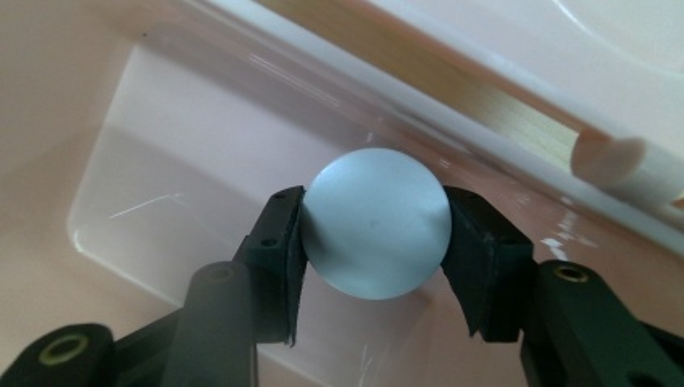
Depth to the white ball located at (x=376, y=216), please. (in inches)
Its depth is about 3.5 inches.
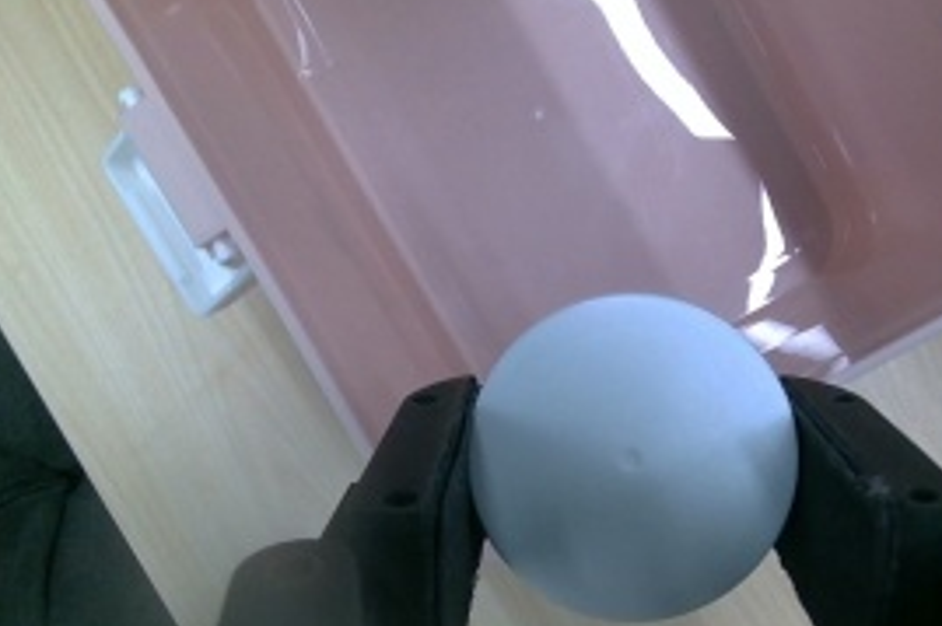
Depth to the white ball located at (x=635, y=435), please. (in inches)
Its depth is about 3.5 inches.
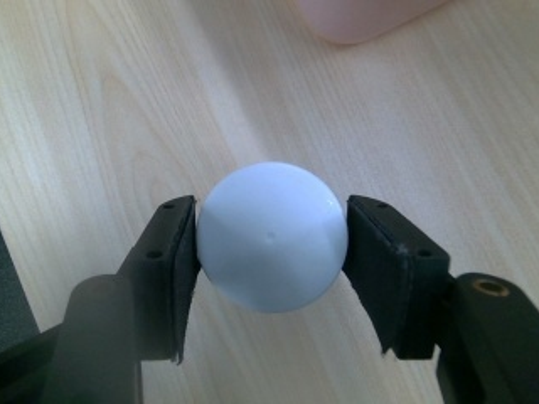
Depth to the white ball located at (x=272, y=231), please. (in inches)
Its depth is about 3.5 inches.
